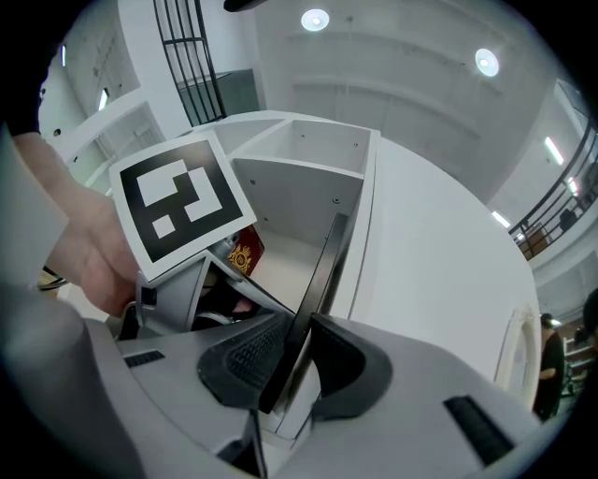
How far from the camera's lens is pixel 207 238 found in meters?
0.077

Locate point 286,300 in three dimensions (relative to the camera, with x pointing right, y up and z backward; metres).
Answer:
(-0.028, -0.147, -0.333)

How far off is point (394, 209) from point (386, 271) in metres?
0.260

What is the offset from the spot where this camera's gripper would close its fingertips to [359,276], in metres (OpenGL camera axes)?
(0.062, 0.021, -0.013)

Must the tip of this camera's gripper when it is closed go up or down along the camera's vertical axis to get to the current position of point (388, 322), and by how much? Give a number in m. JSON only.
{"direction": "down", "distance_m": 0.140}

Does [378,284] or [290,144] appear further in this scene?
[290,144]

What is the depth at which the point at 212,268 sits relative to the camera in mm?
98

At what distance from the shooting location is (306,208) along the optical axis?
11.53 inches

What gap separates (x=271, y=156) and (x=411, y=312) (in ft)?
1.860

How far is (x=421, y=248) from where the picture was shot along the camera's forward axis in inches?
14.55

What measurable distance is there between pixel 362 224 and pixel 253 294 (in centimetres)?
12.7

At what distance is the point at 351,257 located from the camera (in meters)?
0.126

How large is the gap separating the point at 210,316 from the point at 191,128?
0.938 metres

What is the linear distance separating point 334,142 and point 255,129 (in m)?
0.317

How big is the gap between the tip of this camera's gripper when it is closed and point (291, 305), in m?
0.244

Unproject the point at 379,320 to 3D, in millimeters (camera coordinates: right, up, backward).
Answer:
(194, -187, -280)

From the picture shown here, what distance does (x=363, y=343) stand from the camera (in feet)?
0.151

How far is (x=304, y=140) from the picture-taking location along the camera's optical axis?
434 millimetres

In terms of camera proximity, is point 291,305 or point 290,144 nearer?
point 291,305

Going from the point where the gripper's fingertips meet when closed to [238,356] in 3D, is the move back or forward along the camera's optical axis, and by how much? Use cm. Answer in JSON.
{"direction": "back", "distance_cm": 6.4}

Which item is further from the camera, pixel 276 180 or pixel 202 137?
pixel 276 180

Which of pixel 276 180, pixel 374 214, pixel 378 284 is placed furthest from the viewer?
pixel 378 284

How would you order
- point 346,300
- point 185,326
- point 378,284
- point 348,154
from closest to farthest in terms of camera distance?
1. point 185,326
2. point 346,300
3. point 378,284
4. point 348,154

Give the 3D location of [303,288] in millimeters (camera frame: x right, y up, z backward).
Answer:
(14, -120, -346)

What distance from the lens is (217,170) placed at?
82 mm

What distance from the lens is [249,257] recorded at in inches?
13.69
